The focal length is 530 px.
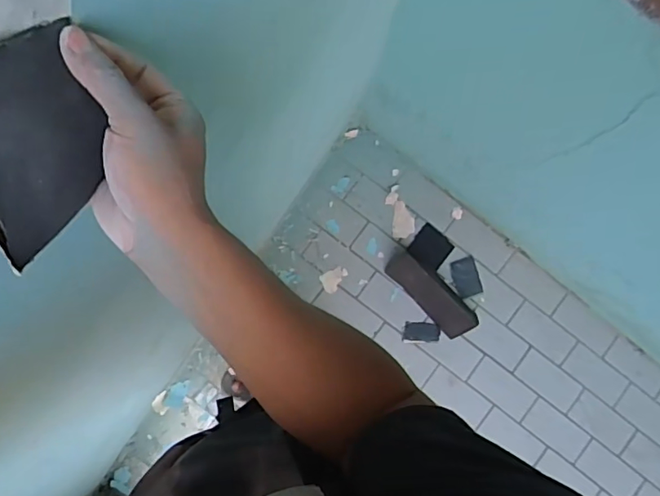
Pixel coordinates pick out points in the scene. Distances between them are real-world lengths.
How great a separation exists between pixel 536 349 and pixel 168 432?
1.08 m

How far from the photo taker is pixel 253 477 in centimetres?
41.6

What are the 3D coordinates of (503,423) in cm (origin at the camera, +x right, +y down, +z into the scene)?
(49.7, 51.0, 150.6)

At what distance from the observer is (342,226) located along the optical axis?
5.141 ft

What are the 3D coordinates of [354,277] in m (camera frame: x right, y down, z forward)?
(0.068, 0.094, 1.553)

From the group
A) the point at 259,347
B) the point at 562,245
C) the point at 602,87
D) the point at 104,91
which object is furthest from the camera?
the point at 562,245

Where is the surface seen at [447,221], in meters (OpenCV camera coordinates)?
(0.337, -0.067, 1.601)

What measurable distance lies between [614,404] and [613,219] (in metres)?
0.59

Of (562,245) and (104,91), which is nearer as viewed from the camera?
(104,91)

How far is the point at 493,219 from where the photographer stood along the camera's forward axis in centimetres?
159.8

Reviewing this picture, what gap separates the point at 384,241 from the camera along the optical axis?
1566 millimetres

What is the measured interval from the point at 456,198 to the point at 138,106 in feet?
4.48

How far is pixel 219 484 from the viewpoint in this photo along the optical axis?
415mm

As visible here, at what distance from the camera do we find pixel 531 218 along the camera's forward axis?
1.50m

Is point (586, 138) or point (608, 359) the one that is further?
point (608, 359)

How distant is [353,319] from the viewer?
1.54 metres

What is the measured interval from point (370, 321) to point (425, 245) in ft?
0.90

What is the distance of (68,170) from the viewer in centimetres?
31.4

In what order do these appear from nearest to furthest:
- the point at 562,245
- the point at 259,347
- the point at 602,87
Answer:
the point at 259,347 → the point at 602,87 → the point at 562,245

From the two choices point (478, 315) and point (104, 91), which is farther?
point (478, 315)

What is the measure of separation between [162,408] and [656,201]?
1.27 metres

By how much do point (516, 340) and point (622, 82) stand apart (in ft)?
2.52

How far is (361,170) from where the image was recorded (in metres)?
1.61
